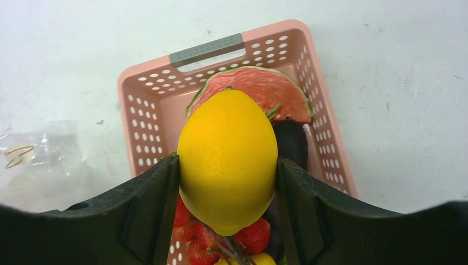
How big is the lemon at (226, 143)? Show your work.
Actual size ≈ 8.4 cm
Edge pixels: (223, 90), (233, 234)
Size in pixels = √((233 - 223)² + (234 - 90)²) = 144 px
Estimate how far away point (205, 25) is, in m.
0.34
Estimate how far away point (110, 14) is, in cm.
36.4
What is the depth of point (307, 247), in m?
0.09
